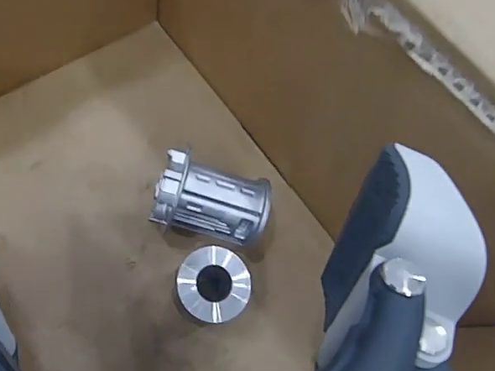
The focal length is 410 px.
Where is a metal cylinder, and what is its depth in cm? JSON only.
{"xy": [199, 198], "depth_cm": 22.7}
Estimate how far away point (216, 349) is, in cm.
23.6
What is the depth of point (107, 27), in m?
0.303
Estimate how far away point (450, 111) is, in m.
0.153
